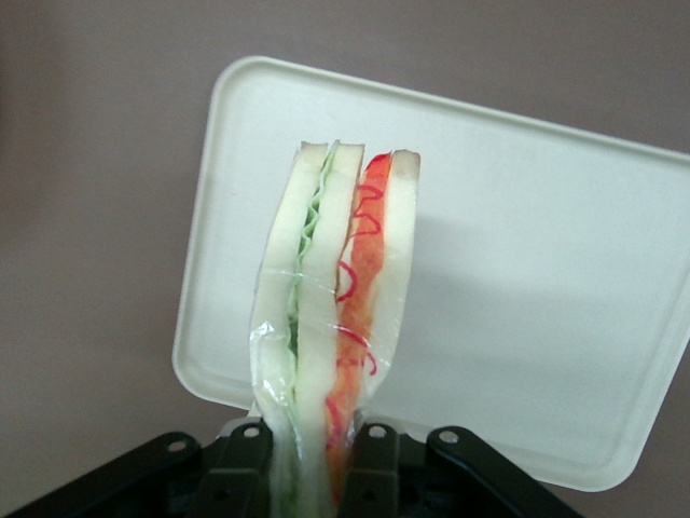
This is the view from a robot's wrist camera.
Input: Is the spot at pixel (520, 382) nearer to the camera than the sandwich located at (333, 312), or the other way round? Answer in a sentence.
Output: Between the sandwich located at (333, 312) and the spot at pixel (520, 382), the one that comes first in depth is the sandwich located at (333, 312).
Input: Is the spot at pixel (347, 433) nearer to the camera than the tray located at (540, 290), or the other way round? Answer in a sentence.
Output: Between the tray located at (540, 290) and the spot at pixel (347, 433), the one that comes first in depth is the spot at pixel (347, 433).
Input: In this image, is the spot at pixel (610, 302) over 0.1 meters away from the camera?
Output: yes
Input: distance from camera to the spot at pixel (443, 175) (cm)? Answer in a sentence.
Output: The distance between the lens and the spot at pixel (443, 175) is 30.4 centimeters.
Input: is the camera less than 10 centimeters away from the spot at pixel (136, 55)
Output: no
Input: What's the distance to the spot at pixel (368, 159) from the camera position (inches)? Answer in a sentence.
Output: Relative to the camera, the spot at pixel (368, 159) sits at a depth of 12.0 inches.
